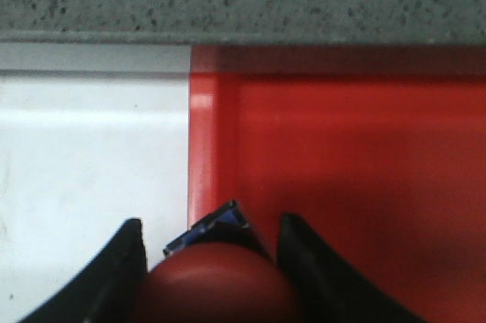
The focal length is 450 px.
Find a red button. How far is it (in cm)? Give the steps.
Location: (218, 300)
Opposite edges: (138, 300), (296, 300)
Size in pixels = 296 - 138 = 158 px
Physical size ≈ 3.1 cm
Distance from the camera = focal length × physical size / size in pixels = 450 × 3.1 / 158 = 8.8 cm
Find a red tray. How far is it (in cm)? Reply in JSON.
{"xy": [358, 168], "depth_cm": 23.1}
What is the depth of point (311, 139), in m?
0.235
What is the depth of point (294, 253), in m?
0.096
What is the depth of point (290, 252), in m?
0.099
